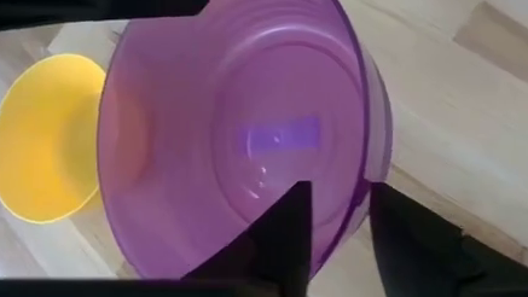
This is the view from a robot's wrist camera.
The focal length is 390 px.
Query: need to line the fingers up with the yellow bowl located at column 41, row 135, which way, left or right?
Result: left
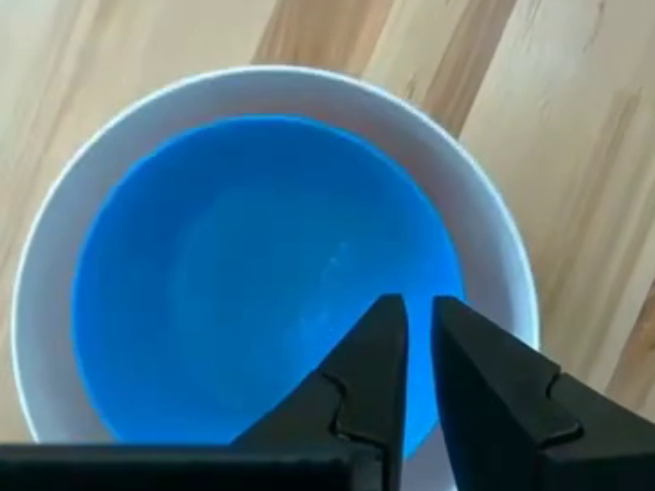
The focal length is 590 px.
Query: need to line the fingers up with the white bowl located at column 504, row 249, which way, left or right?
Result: right
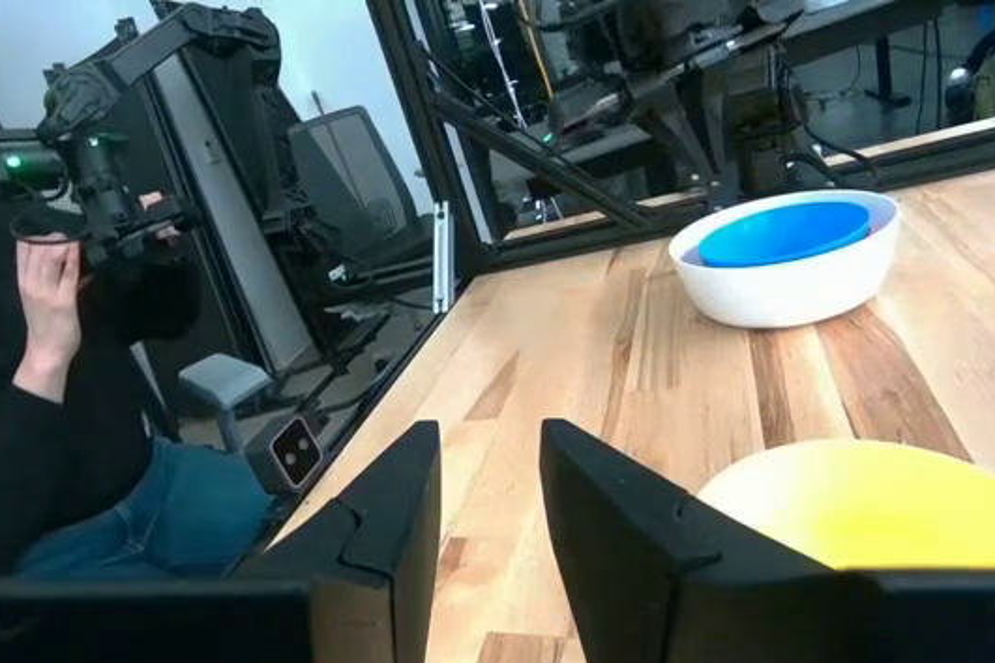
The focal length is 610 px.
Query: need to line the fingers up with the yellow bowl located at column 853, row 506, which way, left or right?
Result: right
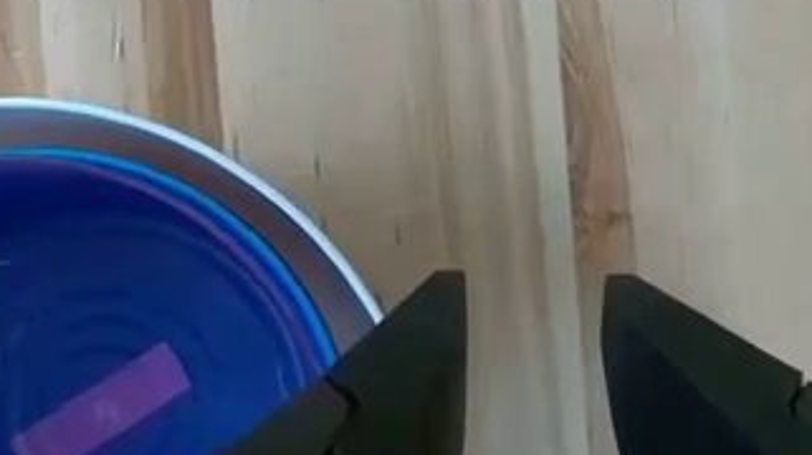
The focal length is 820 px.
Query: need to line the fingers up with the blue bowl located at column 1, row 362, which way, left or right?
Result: left
